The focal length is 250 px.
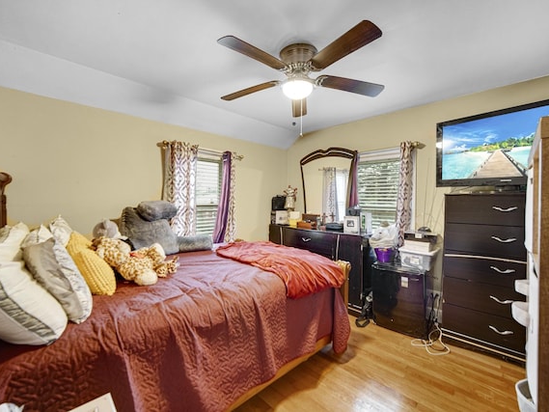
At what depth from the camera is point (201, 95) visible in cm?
279

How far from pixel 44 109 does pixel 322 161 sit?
3.40m

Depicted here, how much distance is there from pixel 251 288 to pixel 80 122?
243cm

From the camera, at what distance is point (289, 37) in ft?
5.84

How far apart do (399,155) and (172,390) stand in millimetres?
3237

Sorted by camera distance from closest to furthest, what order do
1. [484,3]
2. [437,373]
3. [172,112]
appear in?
[484,3] < [437,373] < [172,112]

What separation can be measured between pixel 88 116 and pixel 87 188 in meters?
0.74

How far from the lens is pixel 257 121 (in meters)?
3.66

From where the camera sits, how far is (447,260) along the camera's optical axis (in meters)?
2.44

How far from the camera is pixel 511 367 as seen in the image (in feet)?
6.78

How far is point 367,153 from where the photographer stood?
3.49 metres

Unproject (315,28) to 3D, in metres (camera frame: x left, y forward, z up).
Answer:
(-0.28, 1.70, 1.21)

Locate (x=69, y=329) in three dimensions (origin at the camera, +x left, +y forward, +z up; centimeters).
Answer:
(85, 103, -51)

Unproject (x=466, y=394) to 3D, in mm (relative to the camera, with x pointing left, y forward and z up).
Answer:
(-1353, 1769, -1325)

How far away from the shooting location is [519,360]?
2.08m

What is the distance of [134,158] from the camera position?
2875 mm

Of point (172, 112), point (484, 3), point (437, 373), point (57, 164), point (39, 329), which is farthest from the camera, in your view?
point (172, 112)

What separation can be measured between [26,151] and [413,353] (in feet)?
12.9

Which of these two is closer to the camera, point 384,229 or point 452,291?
point 452,291

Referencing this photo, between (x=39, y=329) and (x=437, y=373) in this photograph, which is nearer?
(x=39, y=329)

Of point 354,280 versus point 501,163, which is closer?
point 501,163

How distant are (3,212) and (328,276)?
264 centimetres

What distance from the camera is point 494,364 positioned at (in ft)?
6.91
